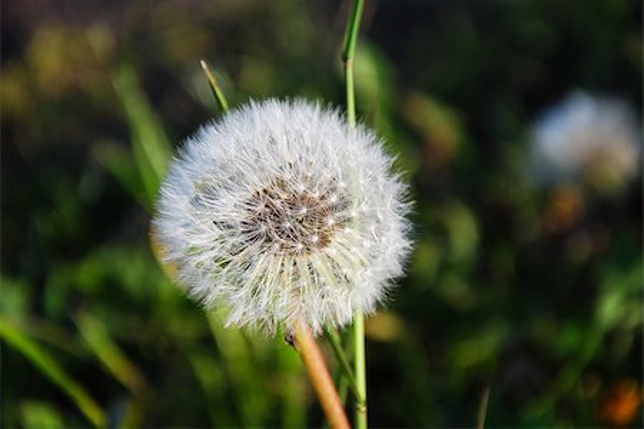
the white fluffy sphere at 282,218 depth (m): 0.21
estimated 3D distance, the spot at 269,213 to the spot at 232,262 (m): 0.01
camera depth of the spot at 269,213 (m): 0.21
